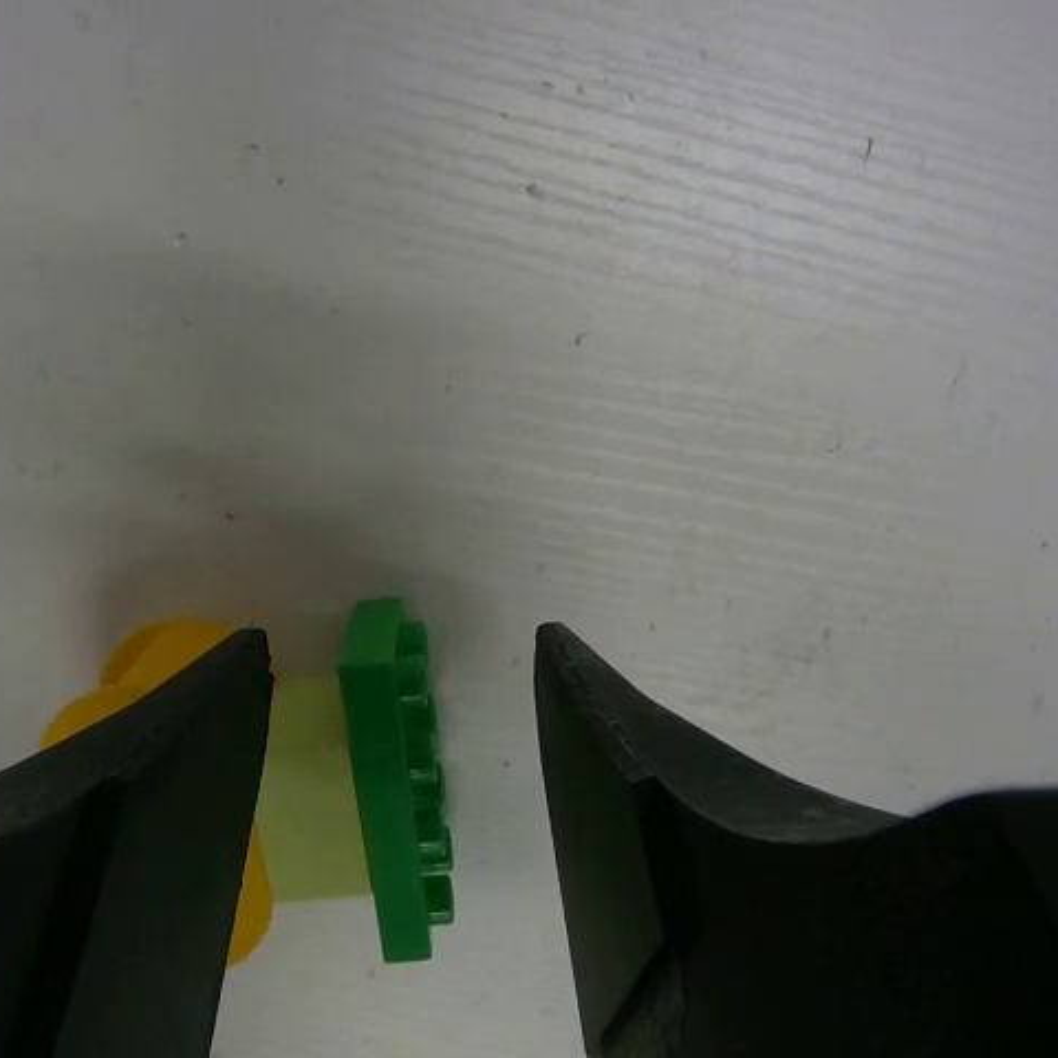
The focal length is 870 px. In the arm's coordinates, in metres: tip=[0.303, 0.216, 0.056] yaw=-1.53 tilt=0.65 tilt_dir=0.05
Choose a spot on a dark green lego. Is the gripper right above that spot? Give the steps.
Dark green lego: at (395, 783)
Where the gripper would land: (404, 629)
Error right in the image ≈ -0.002 m
Error up in the image ≈ -0.026 m
Image right, in the arm's axes = (cos(yaw), sin(yaw)) = (cos(-1.53), sin(-1.53)) = (0.041, -0.999)
Image up, in the arm's axes = (-sin(yaw), cos(yaw)) = (0.999, 0.041)
Move = error right × image right + error up × image up = -0.002 × (0.041, -0.999) + (-0.026) × (0.999, 0.041) = (-0.026, 0.001) m
Target = tip + move = (0.303, 0.216) + (-0.026, 0.001) = (0.277, 0.217) m
Length of the move = √((-0.026)² + 0.001²) = 0.026 m
Lined up (within 0.02 m)? 0.026 ≥ 0.02, so no
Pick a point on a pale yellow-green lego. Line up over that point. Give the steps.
Pale yellow-green lego: at (303, 794)
Where the gripper would land: (404, 629)
Error right in the image ≈ -0.018 m
Error up in the image ≈ -0.029 m
Image right, in the arm's axes = (cos(yaw), sin(yaw)) = (cos(-1.53), sin(-1.53)) = (0.041, -0.999)
Image up, in the arm's axes = (-sin(yaw), cos(yaw)) = (0.999, 0.041)
Move = error right × image right + error up × image up = -0.018 × (0.041, -0.999) + (-0.029) × (0.999, 0.041) = (-0.030, 0.017) m
Target = tip + move = (0.303, 0.216) + (-0.030, 0.017) = (0.273, 0.233) m
Length of the move = √((-0.030)² + 0.017²) = 0.034 m
Already lined up (within 0.02 m)? 0.034 ≥ 0.02, so no
